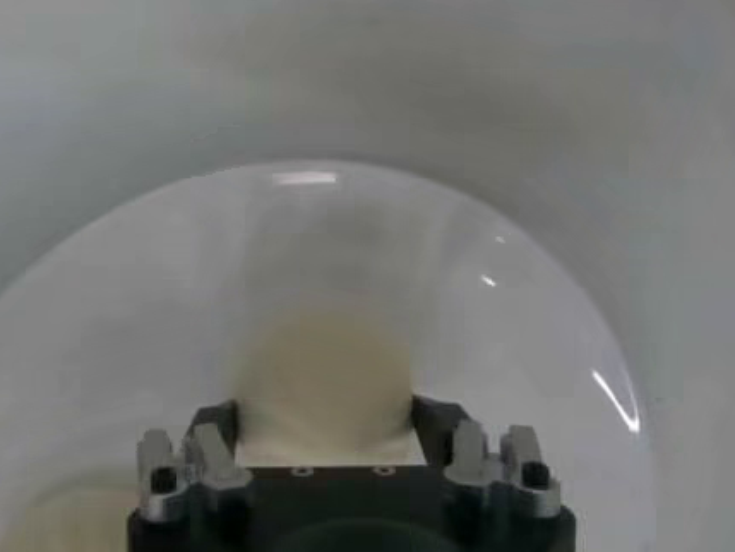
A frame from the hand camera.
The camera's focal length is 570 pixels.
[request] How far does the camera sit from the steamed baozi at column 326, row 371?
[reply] Close to 9.0 inches.
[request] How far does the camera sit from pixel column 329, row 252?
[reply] Close to 9.1 inches.
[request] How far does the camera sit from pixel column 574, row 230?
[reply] Close to 11.1 inches.
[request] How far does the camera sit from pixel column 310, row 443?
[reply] Close to 8.8 inches.
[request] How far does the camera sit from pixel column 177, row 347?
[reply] Close to 8.6 inches.
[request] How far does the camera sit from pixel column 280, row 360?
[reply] Close to 8.9 inches.
